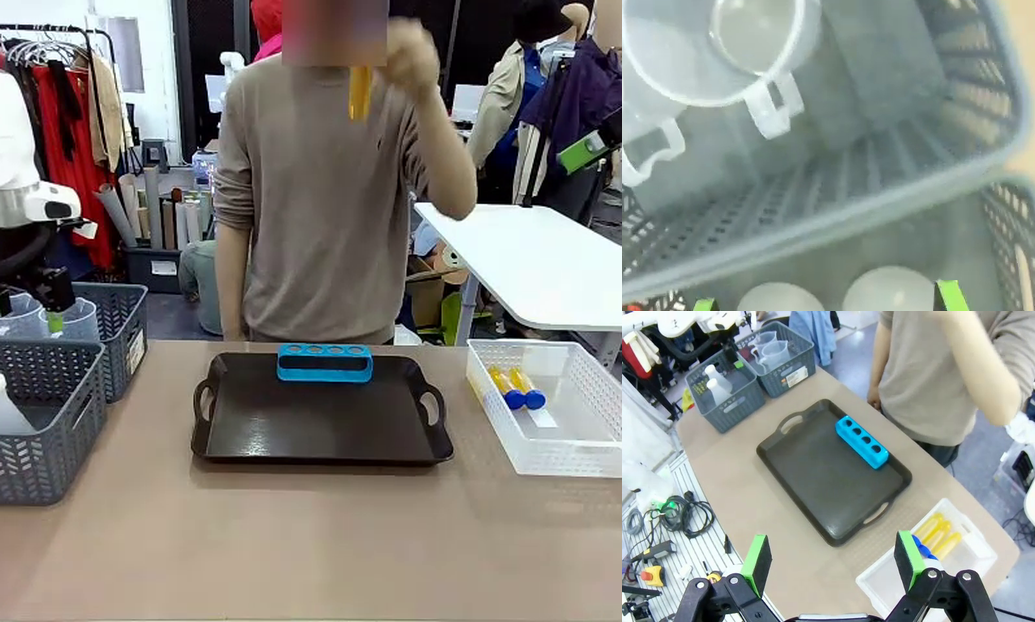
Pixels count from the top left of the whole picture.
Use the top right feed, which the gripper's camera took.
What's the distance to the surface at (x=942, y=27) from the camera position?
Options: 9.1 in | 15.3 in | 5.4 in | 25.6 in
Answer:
9.1 in
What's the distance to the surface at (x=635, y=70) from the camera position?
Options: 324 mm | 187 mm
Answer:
187 mm
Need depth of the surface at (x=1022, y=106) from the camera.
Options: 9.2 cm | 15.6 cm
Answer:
15.6 cm
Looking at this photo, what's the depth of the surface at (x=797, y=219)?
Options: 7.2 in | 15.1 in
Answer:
7.2 in
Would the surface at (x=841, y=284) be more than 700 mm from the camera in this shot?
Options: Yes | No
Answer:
No
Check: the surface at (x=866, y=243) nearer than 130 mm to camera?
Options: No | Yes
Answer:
No
